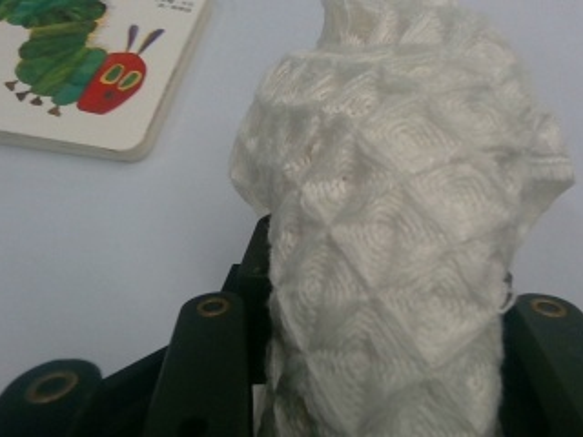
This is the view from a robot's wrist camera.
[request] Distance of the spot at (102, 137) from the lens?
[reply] 19.5 cm
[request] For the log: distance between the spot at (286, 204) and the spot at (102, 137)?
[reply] 15.6 cm
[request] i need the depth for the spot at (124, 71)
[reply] 21.3 cm
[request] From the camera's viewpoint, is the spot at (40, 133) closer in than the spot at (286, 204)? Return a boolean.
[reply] false
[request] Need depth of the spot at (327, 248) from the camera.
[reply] 6.3 cm
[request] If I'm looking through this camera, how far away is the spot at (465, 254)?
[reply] 5.8 cm
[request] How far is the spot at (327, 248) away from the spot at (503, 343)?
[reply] 3.5 cm
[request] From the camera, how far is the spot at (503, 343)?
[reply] 6.6 cm
